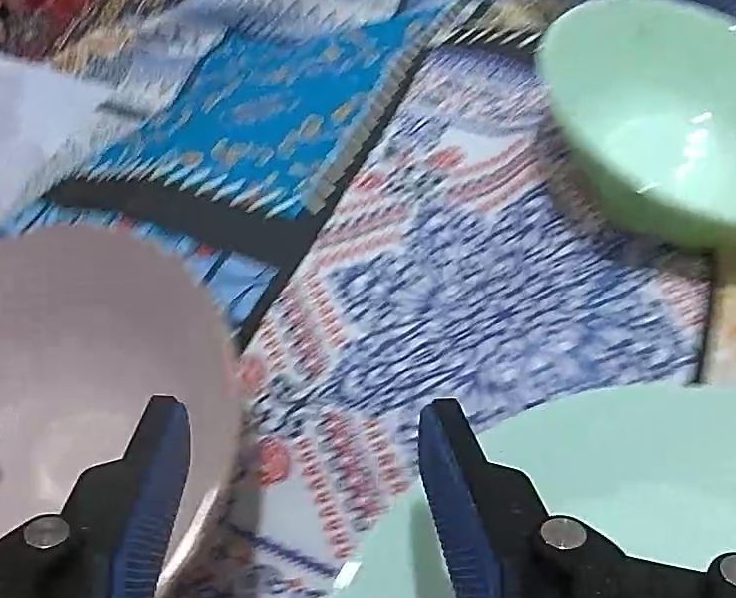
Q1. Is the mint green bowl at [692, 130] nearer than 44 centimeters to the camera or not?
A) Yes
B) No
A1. A) Yes

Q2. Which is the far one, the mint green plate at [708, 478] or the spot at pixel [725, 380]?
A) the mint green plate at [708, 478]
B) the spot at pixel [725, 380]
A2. B) the spot at pixel [725, 380]

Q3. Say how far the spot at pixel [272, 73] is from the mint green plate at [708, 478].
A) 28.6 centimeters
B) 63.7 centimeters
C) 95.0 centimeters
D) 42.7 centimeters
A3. A) 28.6 centimeters

